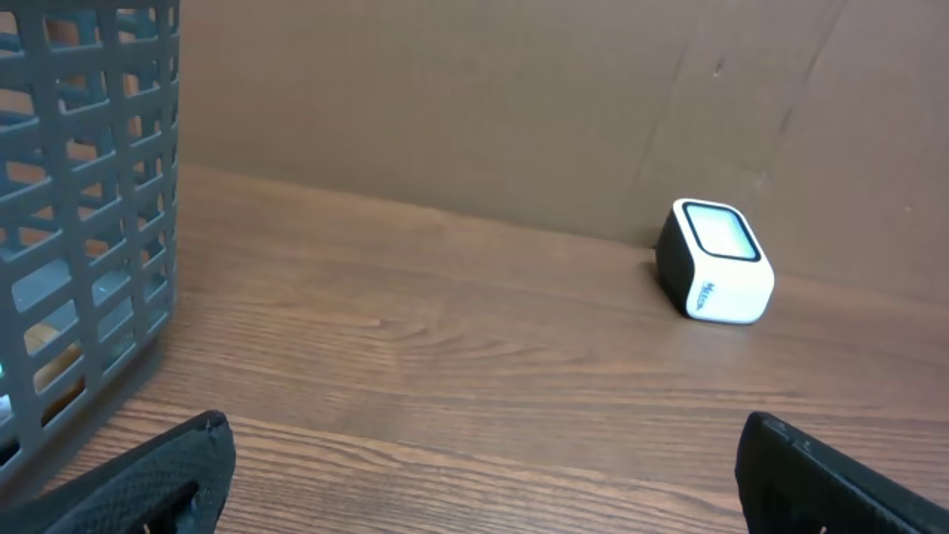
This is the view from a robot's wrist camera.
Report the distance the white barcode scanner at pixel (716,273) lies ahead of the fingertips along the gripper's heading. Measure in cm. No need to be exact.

About 35 cm.

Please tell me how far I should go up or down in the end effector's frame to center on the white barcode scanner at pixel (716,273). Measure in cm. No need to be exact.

Down 14 cm.

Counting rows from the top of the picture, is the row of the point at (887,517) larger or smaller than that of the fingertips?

Larger.

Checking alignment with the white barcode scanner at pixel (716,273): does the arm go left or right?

Right.

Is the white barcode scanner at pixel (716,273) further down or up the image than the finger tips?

Up.

